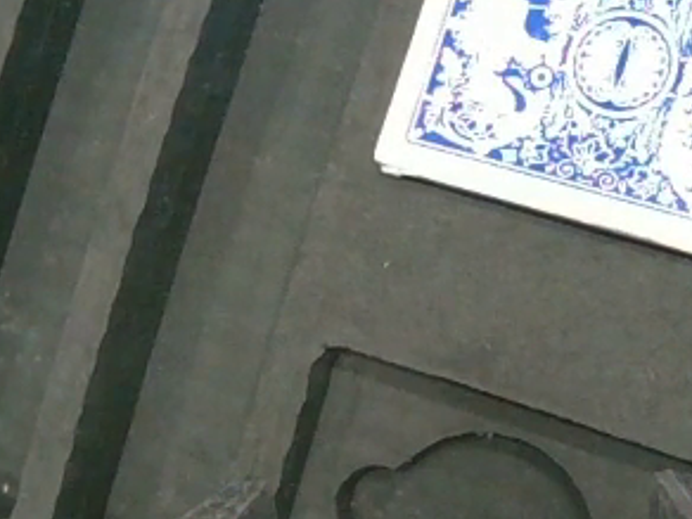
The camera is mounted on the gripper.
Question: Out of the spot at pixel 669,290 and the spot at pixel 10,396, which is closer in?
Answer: the spot at pixel 669,290

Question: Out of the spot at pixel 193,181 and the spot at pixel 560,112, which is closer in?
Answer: the spot at pixel 560,112

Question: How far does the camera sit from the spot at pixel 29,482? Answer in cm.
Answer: 25.2 centimetres

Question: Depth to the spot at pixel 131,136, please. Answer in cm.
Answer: 25.7 centimetres

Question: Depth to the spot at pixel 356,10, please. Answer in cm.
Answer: 26.2 centimetres

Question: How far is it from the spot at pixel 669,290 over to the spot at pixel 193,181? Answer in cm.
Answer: 12.3 centimetres

